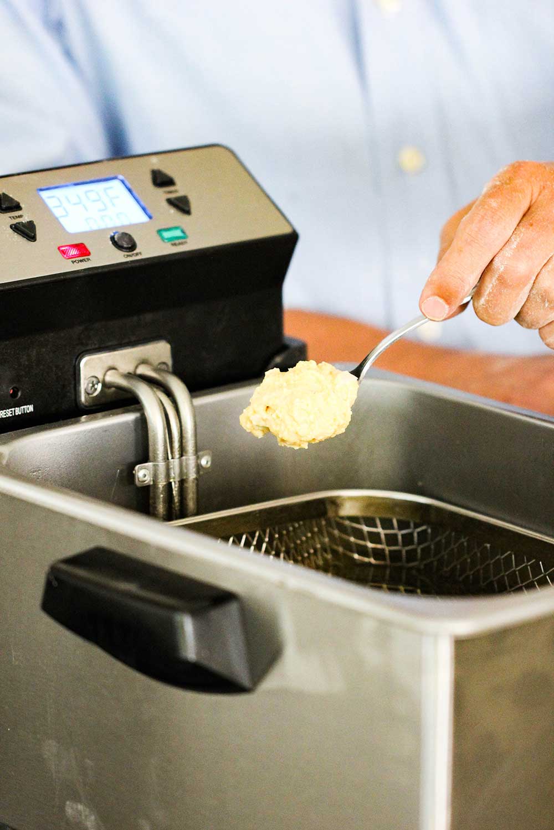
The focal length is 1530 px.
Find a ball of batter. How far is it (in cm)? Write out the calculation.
Pixel: (301, 404)
Edge pixels: (240, 421), (357, 388)
Apparent span = √((357 - 240)² + (421 - 388)²) = 122 px
Physical span ≈ 4.6 cm
Depth = focal length · physical span / apparent span = 1530 · 4.6 / 122 = 57.7 cm
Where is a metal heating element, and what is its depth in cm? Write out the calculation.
Pixel: (159, 418)
Edge pixels: (118, 348), (194, 514)
Apparent span = √((194 - 118)² + (514 - 348)²) = 183 px
Physical span ≈ 7.3 cm
Depth = focal length · physical span / apparent span = 1530 · 7.3 / 183 = 61.0 cm
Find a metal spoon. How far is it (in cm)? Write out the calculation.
Pixel: (394, 338)
Edge pixels: (350, 372), (475, 287)
Apparent span = √((475 - 350)² + (372 - 287)²) = 151 px
Physical span ≈ 6.1 cm
Depth = focal length · physical span / apparent span = 1530 · 6.1 / 151 = 61.8 cm
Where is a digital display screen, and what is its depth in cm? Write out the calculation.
Pixel: (95, 204)
Edge pixels: (41, 197), (145, 207)
Apparent span = √((145 - 41)² + (207 - 197)²) = 104 px
Physical span ≈ 4.2 cm
Depth = focal length · physical span / apparent span = 1530 · 4.2 / 104 = 61.8 cm
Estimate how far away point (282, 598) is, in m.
0.463
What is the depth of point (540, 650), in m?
0.460
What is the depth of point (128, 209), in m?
0.623
